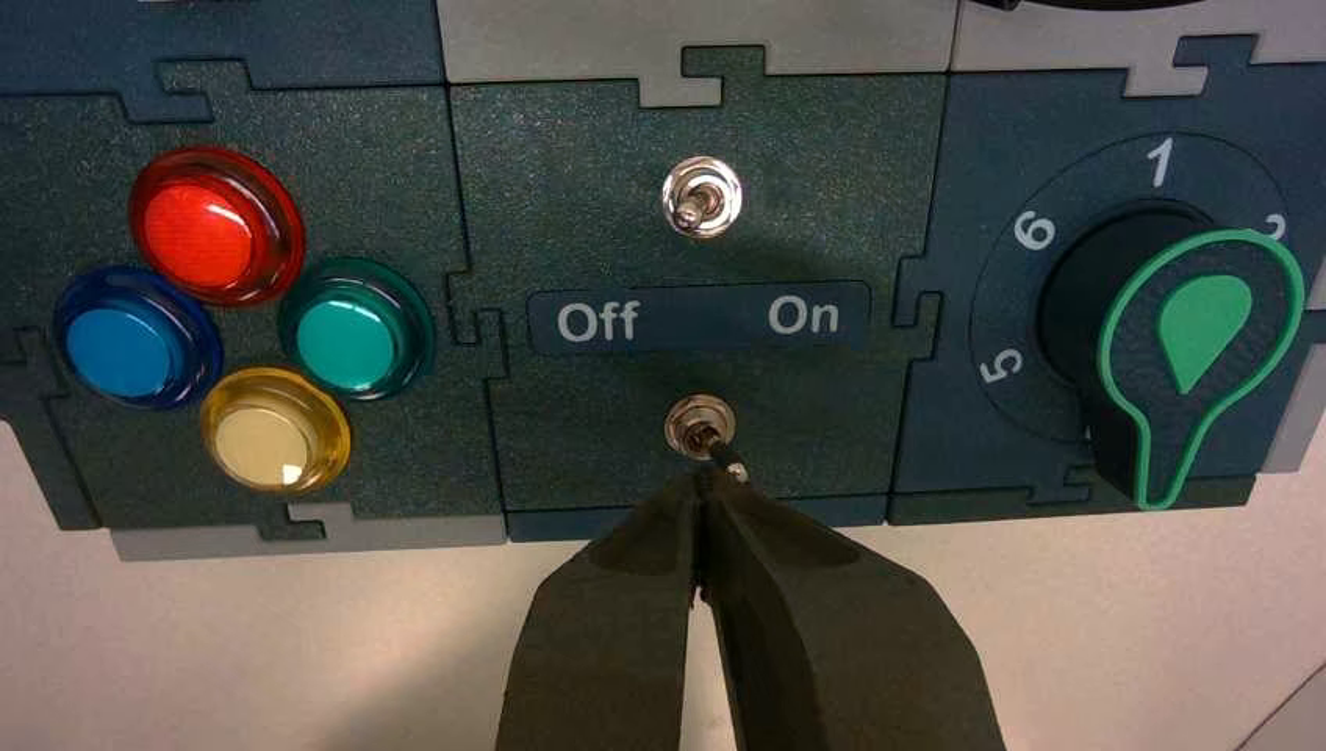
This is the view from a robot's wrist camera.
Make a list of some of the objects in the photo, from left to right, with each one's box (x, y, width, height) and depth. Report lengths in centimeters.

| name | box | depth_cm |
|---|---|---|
| dark control panel | [0, 0, 1326, 559] | 14.0 |
| blue push button | [55, 268, 165, 140] | 13.7 |
| red push button | [130, 147, 175, 158] | 12.8 |
| yellow push button | [202, 368, 148, 125] | 14.7 |
| green push button | [280, 258, 153, 141] | 13.7 |
| metal toggle switch | [661, 156, 80, 83] | 13.9 |
| metal toggle switch | [665, 394, 84, 89] | 15.8 |
| black green rotary knob | [1038, 202, 266, 308] | 13.2 |
| green push button | [1159, 275, 94, 119] | 13.2 |

